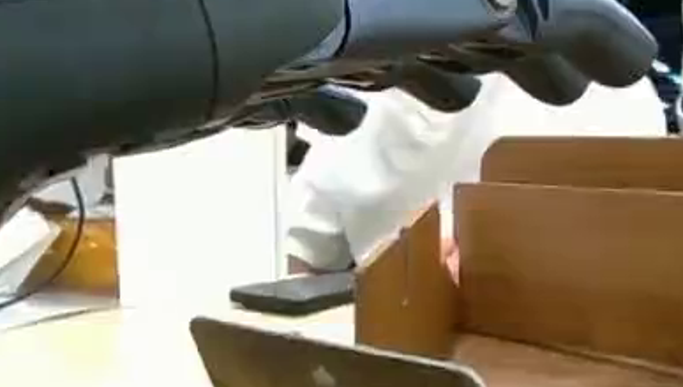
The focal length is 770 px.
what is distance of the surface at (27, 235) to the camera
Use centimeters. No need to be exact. 69
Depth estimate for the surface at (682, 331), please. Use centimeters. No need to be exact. 21
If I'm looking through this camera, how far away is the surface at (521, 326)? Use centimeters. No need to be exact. 24
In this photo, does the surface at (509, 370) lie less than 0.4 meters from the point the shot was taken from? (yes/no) Yes.
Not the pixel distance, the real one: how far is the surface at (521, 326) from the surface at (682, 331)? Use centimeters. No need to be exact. 5
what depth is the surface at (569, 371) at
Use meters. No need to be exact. 0.22
